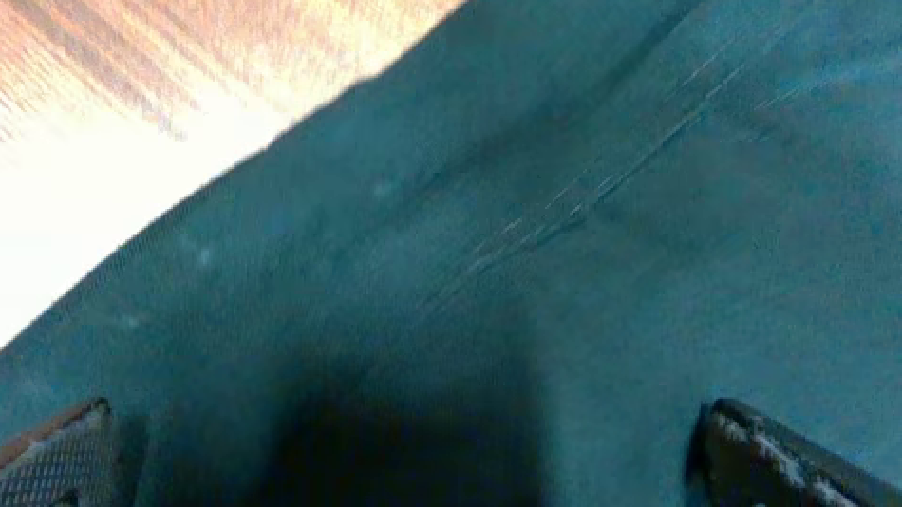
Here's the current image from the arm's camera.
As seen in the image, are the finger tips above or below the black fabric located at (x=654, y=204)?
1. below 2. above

1. below

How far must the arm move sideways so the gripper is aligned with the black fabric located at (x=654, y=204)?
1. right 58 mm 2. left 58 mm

1. right 58 mm

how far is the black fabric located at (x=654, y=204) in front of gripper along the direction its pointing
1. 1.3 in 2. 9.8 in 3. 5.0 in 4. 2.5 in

4. 2.5 in

